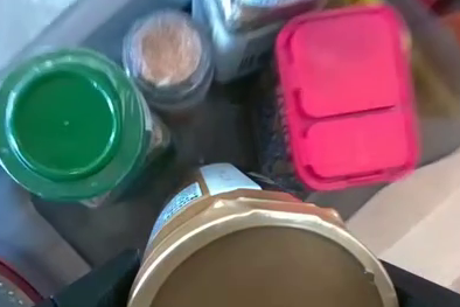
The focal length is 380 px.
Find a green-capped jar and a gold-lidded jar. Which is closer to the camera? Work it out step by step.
Green-capped jar: at (65, 121), depth ≈ 10.9 cm
Gold-lidded jar: at (258, 305), depth ≈ 7.8 cm
Comparison: 7.8 < 10.9
Closer: gold-lidded jar
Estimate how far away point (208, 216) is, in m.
0.078
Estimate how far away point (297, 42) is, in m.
0.135
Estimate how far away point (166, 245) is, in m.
0.077
